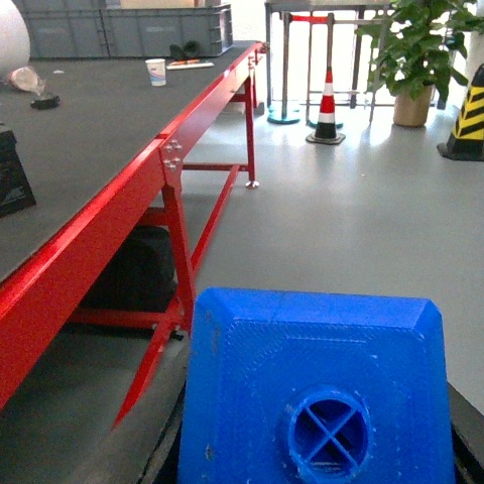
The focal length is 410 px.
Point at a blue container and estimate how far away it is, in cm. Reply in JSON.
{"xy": [317, 388], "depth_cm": 6.4}
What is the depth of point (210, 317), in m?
0.069
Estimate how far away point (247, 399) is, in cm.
6.3
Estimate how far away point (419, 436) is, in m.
0.063
